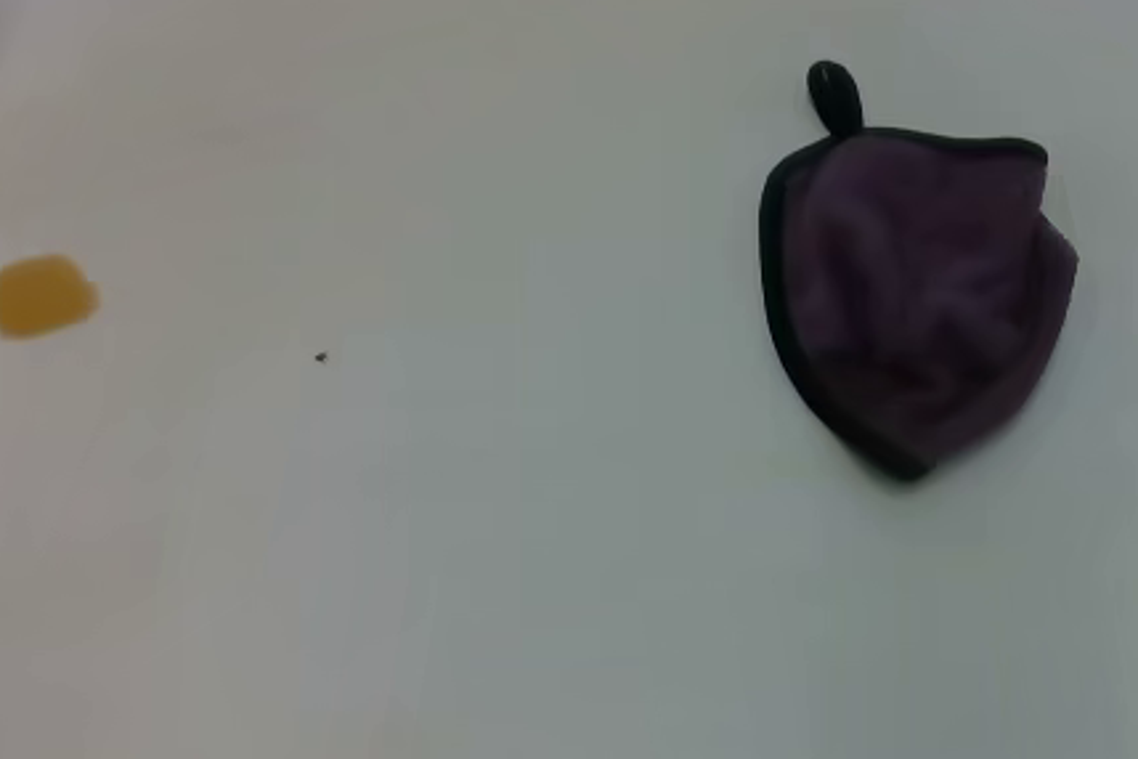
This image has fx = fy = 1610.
**Question:** Check whether the width of the rag is under 7 centimetres.
[A] No [B] Yes
**Answer:** [A]

**Question:** What's the z-distance of the rag from the camera?
[A] 94.9 centimetres [B] 58.7 centimetres
**Answer:** [B]

**Question:** What is the distance between the stain at (38, 298) and the rag at (921, 298), measured point to point?
[A] 68.0 centimetres [B] 32.0 centimetres
**Answer:** [B]

